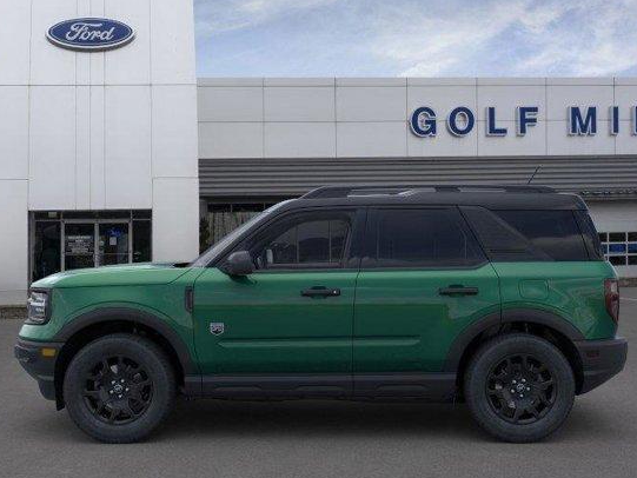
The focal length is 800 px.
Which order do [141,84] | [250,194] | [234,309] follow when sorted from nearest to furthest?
[234,309], [141,84], [250,194]

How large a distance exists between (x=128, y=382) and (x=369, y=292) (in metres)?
1.91

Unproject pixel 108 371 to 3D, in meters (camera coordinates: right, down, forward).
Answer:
(-1.56, 0.99, 5.96)

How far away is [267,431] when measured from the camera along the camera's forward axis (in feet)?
20.7

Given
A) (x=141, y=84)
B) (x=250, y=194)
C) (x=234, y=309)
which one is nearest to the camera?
(x=234, y=309)

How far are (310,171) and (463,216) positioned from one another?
20.0m

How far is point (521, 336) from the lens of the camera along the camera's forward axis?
590 centimetres

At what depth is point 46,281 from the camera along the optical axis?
6.12 meters

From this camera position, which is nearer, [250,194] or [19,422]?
[19,422]

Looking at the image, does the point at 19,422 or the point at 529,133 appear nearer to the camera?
the point at 19,422

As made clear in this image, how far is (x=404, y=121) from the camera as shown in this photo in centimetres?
2596

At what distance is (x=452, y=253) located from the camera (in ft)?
19.8

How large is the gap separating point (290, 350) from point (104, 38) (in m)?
16.3

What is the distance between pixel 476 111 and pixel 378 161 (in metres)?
3.63

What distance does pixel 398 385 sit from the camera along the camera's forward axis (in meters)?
5.85

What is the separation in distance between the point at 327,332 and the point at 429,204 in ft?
4.19

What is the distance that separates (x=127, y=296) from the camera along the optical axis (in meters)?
5.90

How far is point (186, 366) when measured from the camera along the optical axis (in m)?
5.85

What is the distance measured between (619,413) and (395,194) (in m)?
2.82

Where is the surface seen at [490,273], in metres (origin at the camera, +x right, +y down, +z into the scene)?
(1.28, 0.26, 5.92)

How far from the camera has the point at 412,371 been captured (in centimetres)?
587

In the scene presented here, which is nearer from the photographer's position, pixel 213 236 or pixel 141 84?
pixel 141 84

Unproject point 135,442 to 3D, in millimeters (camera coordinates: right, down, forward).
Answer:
(-1353, 1506, 5919)
